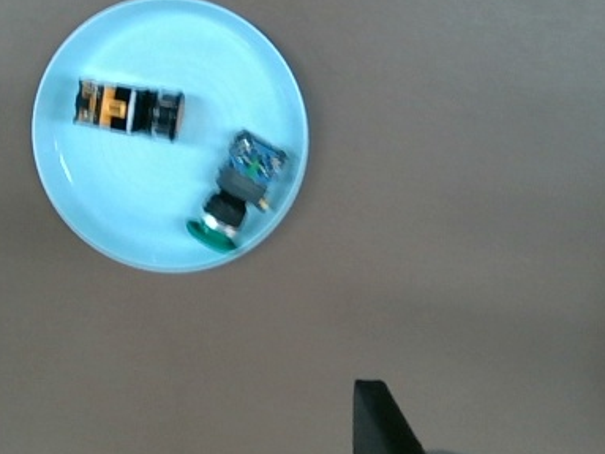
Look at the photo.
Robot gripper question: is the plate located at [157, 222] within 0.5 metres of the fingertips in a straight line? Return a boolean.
true
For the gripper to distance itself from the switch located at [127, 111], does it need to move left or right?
right
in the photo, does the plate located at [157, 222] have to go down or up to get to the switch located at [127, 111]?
up
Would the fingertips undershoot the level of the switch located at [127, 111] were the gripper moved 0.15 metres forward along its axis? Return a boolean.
true
